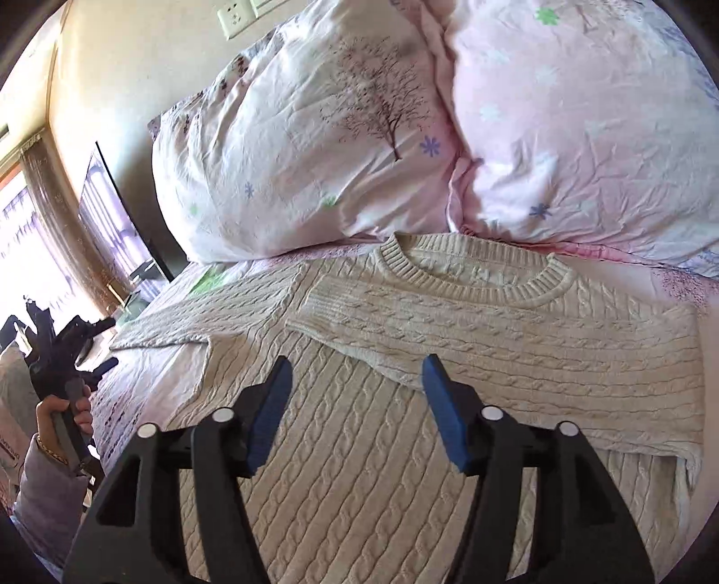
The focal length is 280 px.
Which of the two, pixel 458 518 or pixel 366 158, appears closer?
pixel 458 518

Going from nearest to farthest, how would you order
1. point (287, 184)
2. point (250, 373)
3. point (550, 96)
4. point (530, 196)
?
point (550, 96) → point (530, 196) → point (250, 373) → point (287, 184)

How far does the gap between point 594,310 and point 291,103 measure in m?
0.37

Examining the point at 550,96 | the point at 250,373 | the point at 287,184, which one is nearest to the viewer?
the point at 550,96

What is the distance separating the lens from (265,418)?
7.9 centimetres

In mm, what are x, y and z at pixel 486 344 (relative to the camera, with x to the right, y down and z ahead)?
(102, 40, 202)

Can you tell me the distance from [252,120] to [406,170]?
19.8cm

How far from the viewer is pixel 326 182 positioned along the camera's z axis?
0.991ft

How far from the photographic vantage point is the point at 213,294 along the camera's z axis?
397 mm

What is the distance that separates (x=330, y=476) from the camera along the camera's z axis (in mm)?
156

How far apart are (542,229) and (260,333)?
0.32 meters

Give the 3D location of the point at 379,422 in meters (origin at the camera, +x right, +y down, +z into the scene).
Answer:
(0.015, 0.091, 0.180)

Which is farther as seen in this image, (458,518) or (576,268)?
(576,268)

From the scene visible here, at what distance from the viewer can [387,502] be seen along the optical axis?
134mm

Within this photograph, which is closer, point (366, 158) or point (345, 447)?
point (345, 447)

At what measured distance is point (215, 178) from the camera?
330 mm

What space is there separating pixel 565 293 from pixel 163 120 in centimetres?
72.9

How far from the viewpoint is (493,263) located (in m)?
0.26

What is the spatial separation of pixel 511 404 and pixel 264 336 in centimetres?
24.3

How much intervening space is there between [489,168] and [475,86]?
0.09 meters

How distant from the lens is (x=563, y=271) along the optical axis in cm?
21.8

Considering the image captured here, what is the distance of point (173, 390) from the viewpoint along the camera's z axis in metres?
0.26

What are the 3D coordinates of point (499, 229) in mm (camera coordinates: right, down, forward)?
(150, -68, 262)
